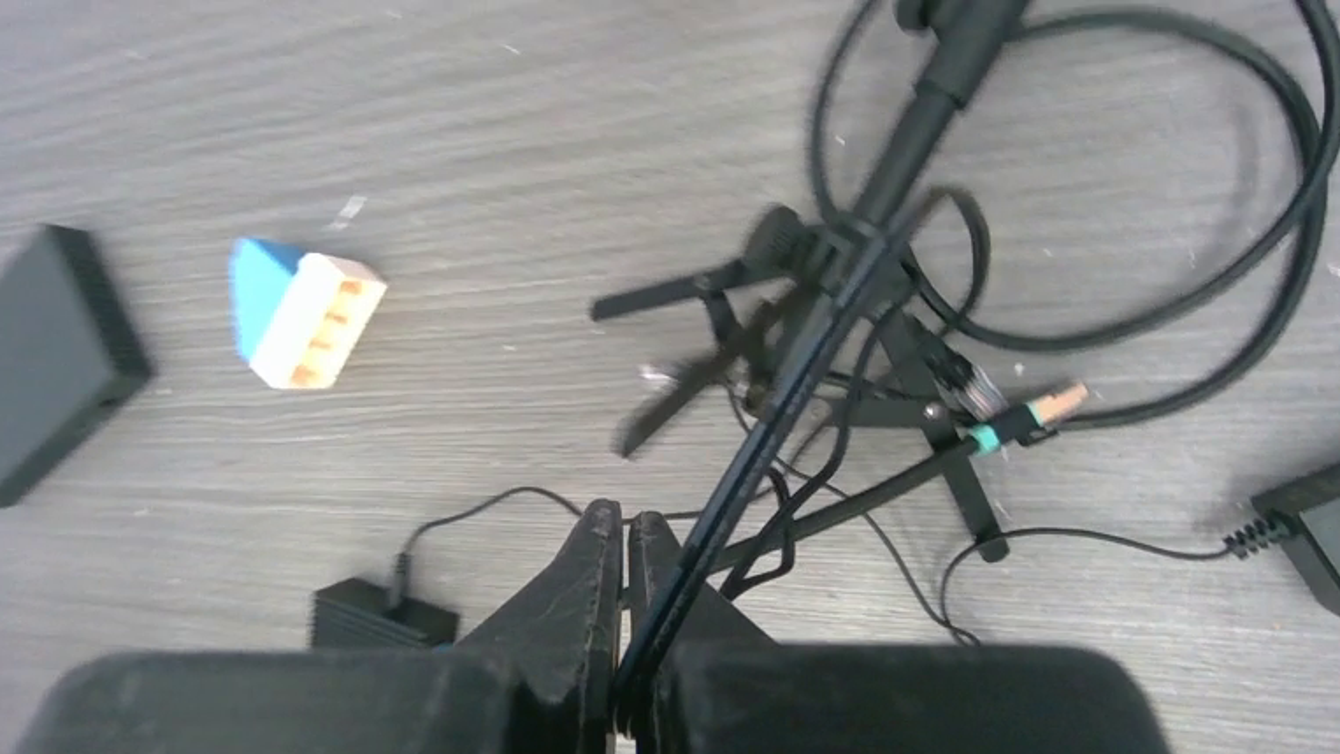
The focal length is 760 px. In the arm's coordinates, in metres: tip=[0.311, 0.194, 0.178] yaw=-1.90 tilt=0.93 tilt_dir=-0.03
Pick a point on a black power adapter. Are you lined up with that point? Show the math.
Black power adapter: at (1330, 508)
Where the gripper would land if lowered vertically: (782, 476)
Gap right in the image: about 0.161 m
Gap up in the image: about -0.005 m
Image right, in the arm's axes = (cos(yaw), sin(yaw)) = (cos(-1.90), sin(-1.90)) = (-0.323, -0.946)
Image up, in the arm's axes = (-sin(yaw), cos(yaw)) = (0.946, -0.323)
Move = gap right * image right + gap up * image up = 0.161 * (-0.323, -0.946) + (-0.005) * (0.946, -0.323) = (-0.057, -0.151) m
New position = tip + move = (0.311, 0.194) + (-0.057, -0.151) = (0.254, 0.043) m
Distance to move = sqrt((-0.057)^2 + (-0.151)^2) = 0.161 m
Lined up (within 0.02 m)? 0.161 >= 0.02, so no
